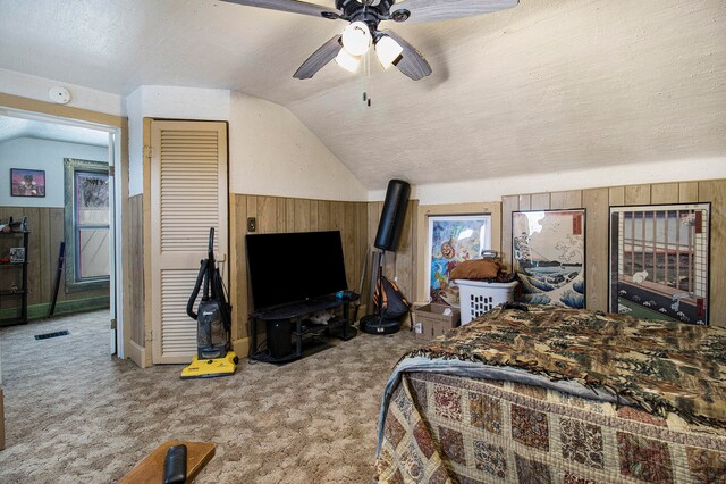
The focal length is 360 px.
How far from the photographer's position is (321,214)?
13.2 ft

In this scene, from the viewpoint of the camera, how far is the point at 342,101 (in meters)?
3.20

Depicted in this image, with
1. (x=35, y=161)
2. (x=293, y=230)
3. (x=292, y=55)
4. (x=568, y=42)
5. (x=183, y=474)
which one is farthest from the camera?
(x=35, y=161)

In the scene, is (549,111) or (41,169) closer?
(549,111)

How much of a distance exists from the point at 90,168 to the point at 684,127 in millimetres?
6765

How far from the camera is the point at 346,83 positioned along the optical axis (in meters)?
2.91

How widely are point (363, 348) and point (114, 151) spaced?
9.79 ft

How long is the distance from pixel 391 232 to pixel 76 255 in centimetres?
454

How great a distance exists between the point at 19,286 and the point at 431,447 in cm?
560

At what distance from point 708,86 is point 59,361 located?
5.28 m

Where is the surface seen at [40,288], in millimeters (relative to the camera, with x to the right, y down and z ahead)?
(-4271, 608, 4742)

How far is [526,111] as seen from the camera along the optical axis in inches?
106

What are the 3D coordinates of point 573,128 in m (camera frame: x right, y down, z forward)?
(1.57, -0.84, 2.68)

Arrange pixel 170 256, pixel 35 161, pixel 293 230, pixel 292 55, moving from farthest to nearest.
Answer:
pixel 35 161
pixel 293 230
pixel 170 256
pixel 292 55

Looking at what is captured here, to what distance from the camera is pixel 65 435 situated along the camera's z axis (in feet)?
6.82

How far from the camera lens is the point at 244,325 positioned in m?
3.29

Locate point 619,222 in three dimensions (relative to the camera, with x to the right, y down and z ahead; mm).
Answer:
(2033, -157, 2836)

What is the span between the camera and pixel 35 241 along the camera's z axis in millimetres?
4742

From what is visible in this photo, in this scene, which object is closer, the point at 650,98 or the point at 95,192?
the point at 650,98

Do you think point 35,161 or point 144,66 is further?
point 35,161

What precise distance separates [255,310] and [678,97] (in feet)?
11.2

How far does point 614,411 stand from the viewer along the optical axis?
40.9 inches

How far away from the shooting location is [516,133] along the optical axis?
9.58 ft
